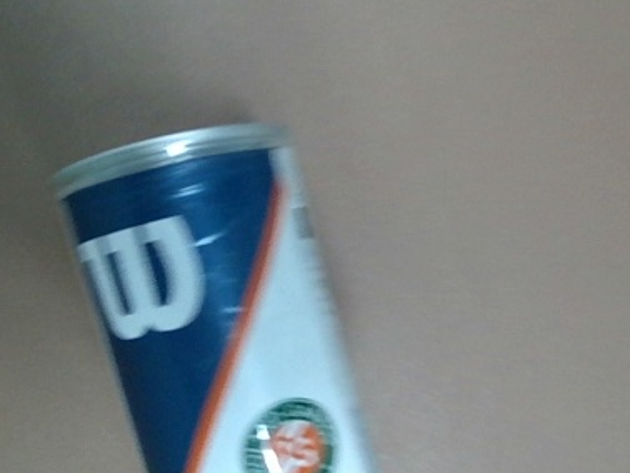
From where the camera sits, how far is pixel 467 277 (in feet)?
0.878

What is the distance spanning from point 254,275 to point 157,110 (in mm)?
105

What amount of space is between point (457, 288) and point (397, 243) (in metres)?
0.032

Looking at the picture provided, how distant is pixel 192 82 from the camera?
25.6cm

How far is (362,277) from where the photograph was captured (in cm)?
26.2

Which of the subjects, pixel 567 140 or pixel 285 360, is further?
pixel 567 140

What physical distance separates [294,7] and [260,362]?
152 millimetres

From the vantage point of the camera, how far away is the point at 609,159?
279 millimetres

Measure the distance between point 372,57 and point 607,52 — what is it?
110mm

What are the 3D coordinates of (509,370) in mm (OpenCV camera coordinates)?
(84, 58, 269)

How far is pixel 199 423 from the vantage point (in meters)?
0.175

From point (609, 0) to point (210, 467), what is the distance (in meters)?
0.257

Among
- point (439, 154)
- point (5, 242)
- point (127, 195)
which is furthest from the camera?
point (439, 154)

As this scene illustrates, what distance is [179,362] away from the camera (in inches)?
6.89

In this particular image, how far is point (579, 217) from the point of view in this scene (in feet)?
0.905

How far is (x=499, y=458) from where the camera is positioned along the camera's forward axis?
10.53 inches

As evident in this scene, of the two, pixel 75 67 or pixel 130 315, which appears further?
pixel 75 67

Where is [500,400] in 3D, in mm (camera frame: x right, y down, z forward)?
(80, 71, 268)

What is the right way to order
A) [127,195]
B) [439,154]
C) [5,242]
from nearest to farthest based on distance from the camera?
[127,195] → [5,242] → [439,154]

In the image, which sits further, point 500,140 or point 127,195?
point 500,140

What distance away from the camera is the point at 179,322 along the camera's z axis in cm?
17.4

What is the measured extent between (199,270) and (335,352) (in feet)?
0.159

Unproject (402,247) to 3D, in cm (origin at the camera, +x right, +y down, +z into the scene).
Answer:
(3.6, 0.5, 26.4)
